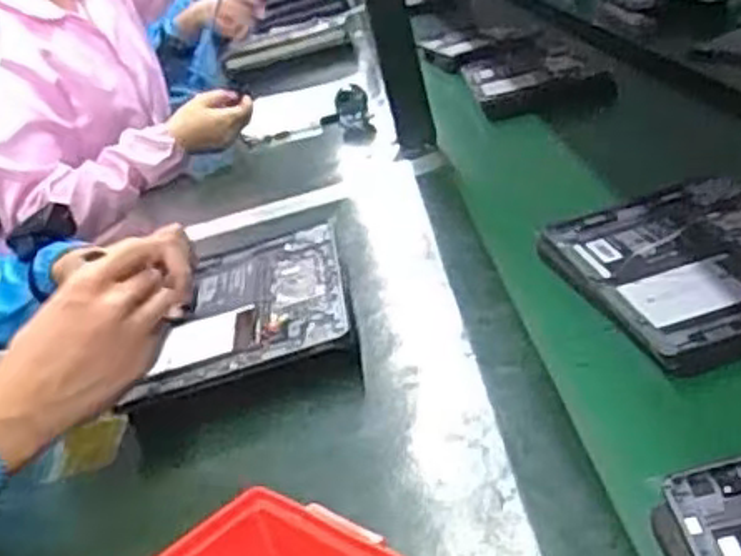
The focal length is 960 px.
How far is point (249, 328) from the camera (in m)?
0.744
